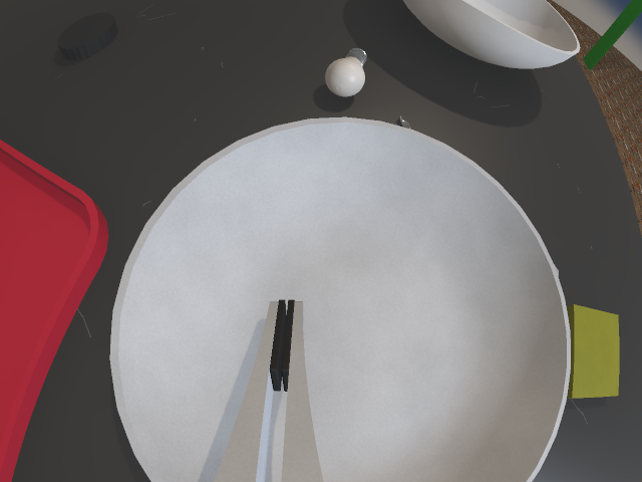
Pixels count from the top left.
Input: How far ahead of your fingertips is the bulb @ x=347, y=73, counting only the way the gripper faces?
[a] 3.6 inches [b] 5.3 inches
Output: a
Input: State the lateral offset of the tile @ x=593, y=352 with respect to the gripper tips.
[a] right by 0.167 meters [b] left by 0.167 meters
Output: a
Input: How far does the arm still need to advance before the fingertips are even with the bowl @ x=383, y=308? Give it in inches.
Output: 0.4 inches
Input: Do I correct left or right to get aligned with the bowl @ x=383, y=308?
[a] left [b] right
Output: b
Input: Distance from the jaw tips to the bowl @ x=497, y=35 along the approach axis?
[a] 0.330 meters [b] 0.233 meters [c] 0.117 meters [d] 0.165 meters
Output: c
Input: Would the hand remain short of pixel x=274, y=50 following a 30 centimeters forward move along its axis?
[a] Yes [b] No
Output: b
